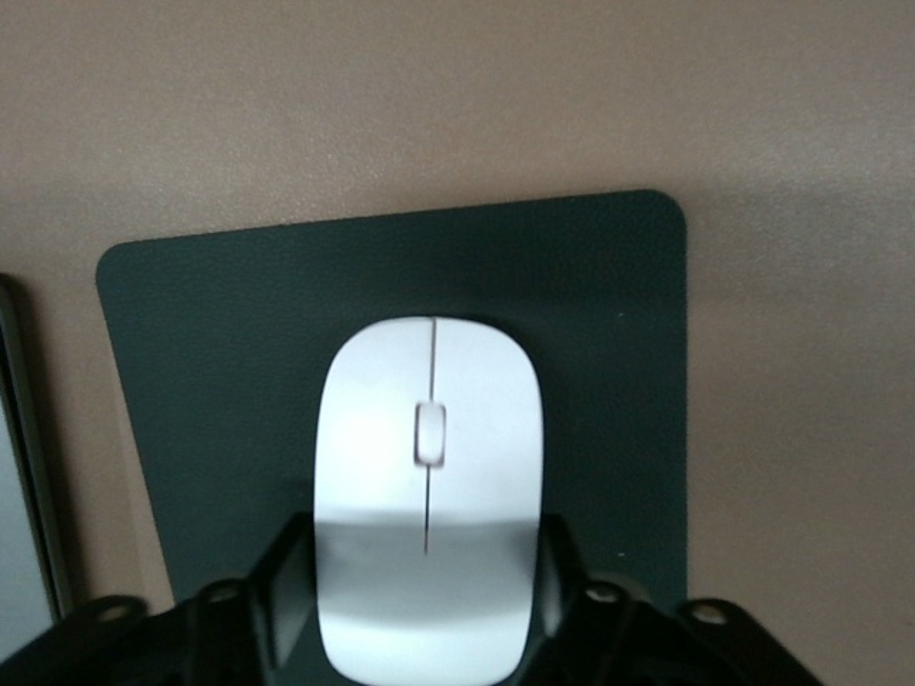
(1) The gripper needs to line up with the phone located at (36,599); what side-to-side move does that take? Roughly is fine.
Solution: Just about 12 centimeters left.
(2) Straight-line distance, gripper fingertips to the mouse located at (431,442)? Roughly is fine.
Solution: My estimate: 5 centimeters.
